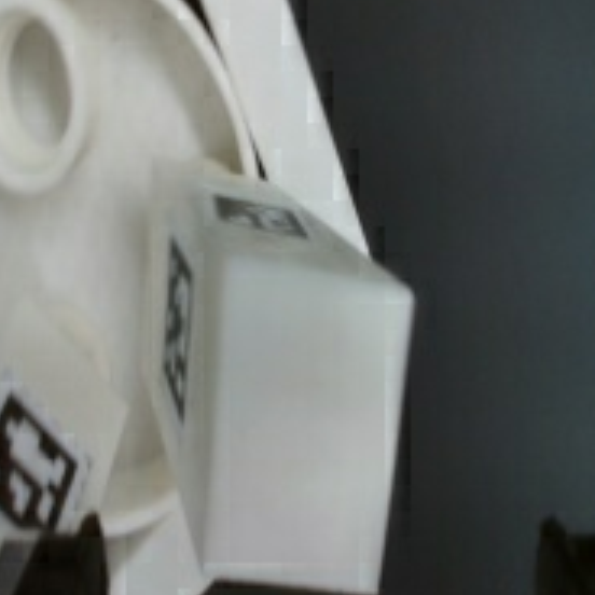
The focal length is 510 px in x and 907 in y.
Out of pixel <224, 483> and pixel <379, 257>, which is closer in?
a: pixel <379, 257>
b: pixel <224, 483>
b
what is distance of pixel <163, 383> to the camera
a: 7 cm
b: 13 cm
b
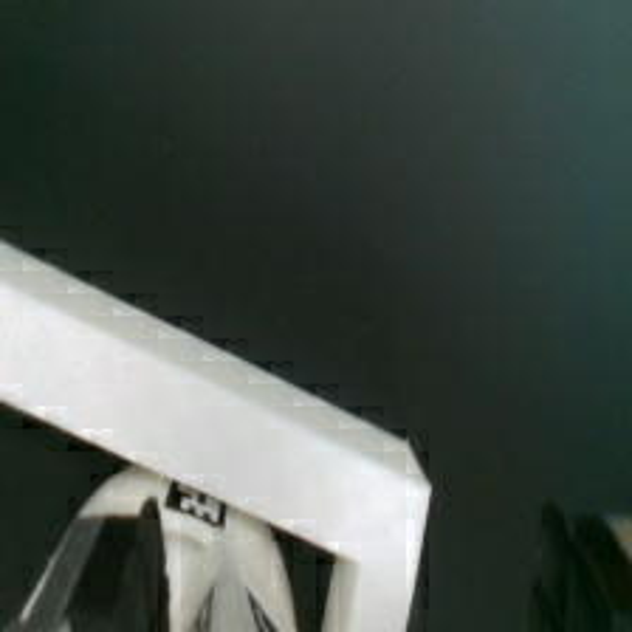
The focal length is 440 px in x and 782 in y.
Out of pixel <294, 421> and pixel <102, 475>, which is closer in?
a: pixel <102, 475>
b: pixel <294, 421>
b
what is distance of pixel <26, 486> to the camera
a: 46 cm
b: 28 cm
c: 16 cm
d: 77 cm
c
